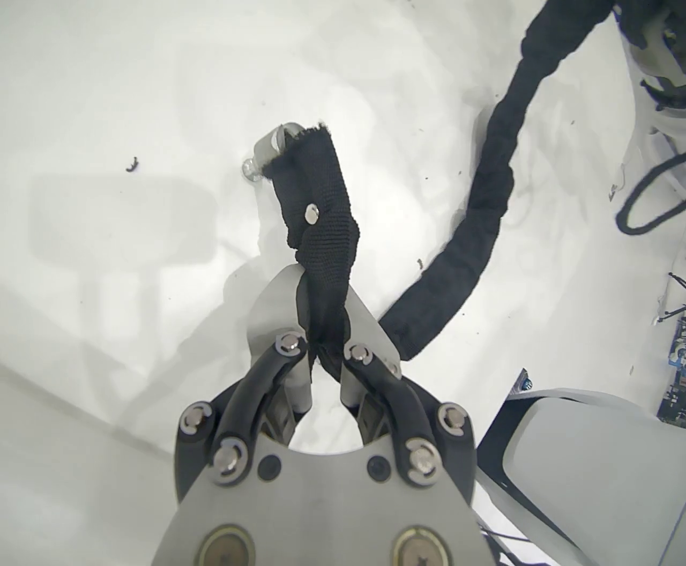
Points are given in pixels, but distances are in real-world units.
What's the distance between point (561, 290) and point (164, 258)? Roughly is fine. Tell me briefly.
Roughly 40 cm in a straight line.

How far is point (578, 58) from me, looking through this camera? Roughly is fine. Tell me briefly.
Maybe 25 cm.

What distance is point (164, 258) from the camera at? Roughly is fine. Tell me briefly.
12 cm, roughly.

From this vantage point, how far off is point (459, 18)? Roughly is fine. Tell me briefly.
17 cm.

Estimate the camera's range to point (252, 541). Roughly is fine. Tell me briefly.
It's roughly 5 cm from the lens.

